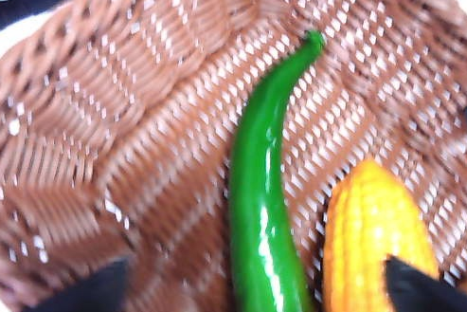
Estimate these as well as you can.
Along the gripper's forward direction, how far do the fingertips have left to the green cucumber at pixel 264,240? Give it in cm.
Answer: 6.2
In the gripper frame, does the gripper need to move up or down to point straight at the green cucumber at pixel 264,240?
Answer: down
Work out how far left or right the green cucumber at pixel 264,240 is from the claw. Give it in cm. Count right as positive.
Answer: 0.4
